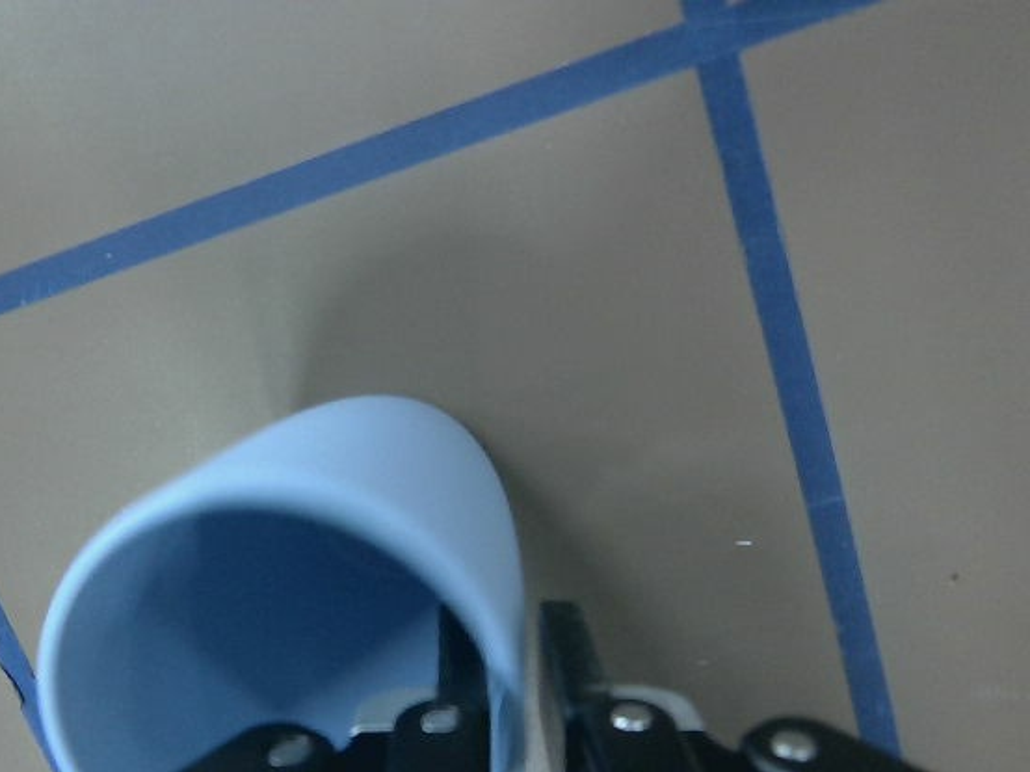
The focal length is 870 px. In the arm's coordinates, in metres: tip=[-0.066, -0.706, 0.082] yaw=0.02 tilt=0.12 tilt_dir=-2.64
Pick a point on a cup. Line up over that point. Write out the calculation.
Cup: at (276, 585)
Going straight down, the gripper lands at: (512, 654)
Error right in the picture ~ -0.062 m
Error up in the picture ~ -0.010 m (as if seen from straight overhead; perspective puts the point's pixel above the landing spot)
Picture right, in the arm's axes = (cos(yaw), sin(yaw)) = (cos(0.02), sin(0.02)) = (1.000, 0.020)
Picture up, in the arm's axes = (-sin(yaw), cos(yaw)) = (-0.020, 1.000)
Move = error right * picture right + error up * picture up = -0.062 * (1.000, 0.020) + (-0.010) * (-0.020, 1.000) = (-0.062, -0.011) m
Goal = tip + move = (-0.066, -0.706) + (-0.062, -0.011) = (-0.128, -0.717) m
Length of the move = sqrt((-0.062)**2 + (-0.011)**2) = 0.063 m
Lined up before the move (within 0.02 m)? 0.063 >= 0.02, so no
